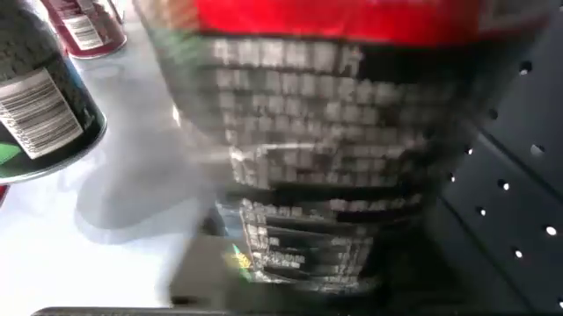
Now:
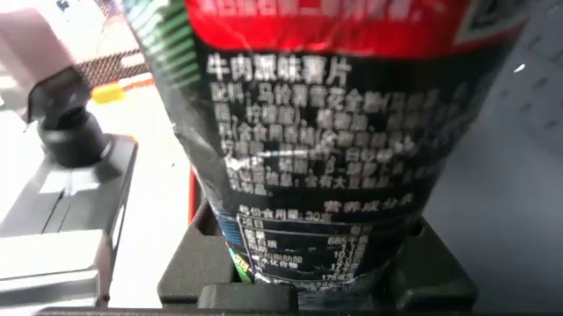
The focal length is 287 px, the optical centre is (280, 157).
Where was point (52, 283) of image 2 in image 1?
out of view
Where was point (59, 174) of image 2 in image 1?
out of view
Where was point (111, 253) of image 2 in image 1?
out of view
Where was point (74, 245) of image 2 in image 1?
out of view
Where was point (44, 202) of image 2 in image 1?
out of view
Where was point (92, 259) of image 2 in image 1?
out of view
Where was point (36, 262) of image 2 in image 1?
out of view
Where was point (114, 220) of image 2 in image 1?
out of view
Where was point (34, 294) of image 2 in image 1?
out of view
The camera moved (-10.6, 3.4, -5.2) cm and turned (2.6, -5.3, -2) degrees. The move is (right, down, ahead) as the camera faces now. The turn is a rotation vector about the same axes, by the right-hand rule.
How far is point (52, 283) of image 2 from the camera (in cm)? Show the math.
Match in image 1: out of view, so can't triangulate
Depth by eye ≈ 32.4 cm
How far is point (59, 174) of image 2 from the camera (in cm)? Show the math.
Match in image 1: out of view, so can't triangulate
Depth by eye ≈ 43.2 cm
